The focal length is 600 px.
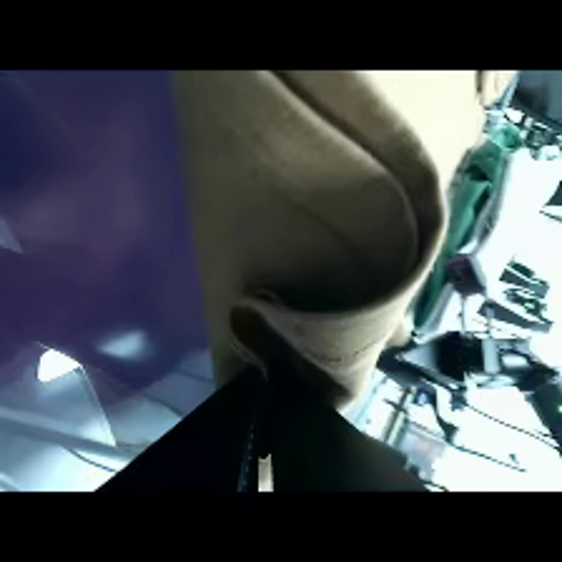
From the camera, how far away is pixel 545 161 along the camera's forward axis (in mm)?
808
